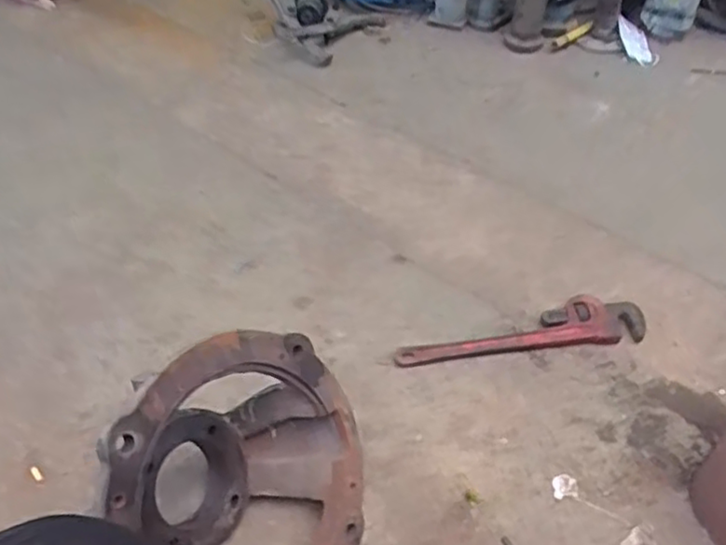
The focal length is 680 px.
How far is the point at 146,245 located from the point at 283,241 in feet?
0.743

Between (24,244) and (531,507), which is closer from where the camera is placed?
(531,507)

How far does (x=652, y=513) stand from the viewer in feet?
2.818

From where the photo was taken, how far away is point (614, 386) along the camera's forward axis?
1.001 metres

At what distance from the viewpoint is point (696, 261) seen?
122.7cm

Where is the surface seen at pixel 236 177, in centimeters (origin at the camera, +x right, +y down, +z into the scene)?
(-23.7, -17.7, 127.8)

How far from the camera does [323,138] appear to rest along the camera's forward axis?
134.4 centimetres

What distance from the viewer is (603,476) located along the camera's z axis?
896 millimetres

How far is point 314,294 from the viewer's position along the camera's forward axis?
43.88 inches

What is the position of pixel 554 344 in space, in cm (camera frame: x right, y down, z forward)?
(29.2, 11.0, 104.3)

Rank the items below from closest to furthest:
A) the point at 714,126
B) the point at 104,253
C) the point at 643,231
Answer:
1. the point at 104,253
2. the point at 643,231
3. the point at 714,126

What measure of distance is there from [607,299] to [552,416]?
0.868 feet

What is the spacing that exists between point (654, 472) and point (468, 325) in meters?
0.327

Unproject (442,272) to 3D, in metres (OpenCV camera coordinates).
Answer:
(0.133, -0.001, 1.144)

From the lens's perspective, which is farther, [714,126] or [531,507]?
[714,126]

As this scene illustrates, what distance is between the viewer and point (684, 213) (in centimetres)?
132.0

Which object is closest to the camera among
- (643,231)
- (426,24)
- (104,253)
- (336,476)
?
(336,476)

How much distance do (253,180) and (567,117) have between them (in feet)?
2.382

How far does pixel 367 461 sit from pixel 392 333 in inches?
8.78

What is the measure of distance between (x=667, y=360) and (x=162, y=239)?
816 mm

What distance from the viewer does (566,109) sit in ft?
5.087

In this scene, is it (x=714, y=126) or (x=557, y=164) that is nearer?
(x=557, y=164)

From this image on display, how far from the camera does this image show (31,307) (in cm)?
99.9
